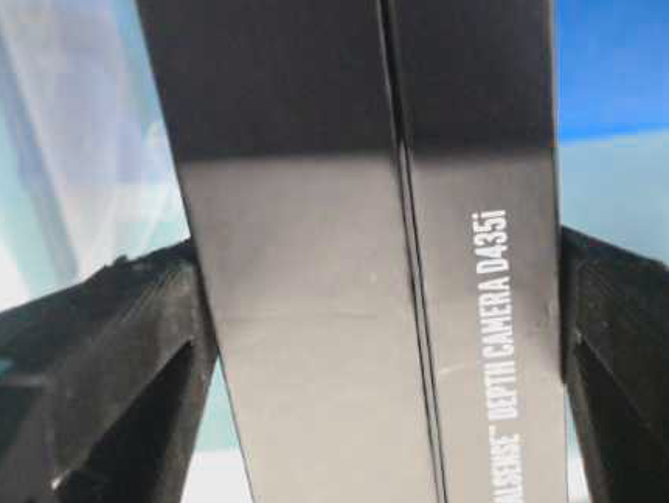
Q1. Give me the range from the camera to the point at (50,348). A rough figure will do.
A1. 4 inches

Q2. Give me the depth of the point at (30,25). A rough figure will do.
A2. 9 inches

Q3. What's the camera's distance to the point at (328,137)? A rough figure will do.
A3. 5 inches

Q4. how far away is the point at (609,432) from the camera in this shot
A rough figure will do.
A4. 5 inches

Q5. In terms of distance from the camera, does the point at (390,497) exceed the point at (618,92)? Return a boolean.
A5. false

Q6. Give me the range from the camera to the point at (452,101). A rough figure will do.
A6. 5 inches

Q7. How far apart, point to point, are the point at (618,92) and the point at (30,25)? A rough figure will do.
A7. 8 inches

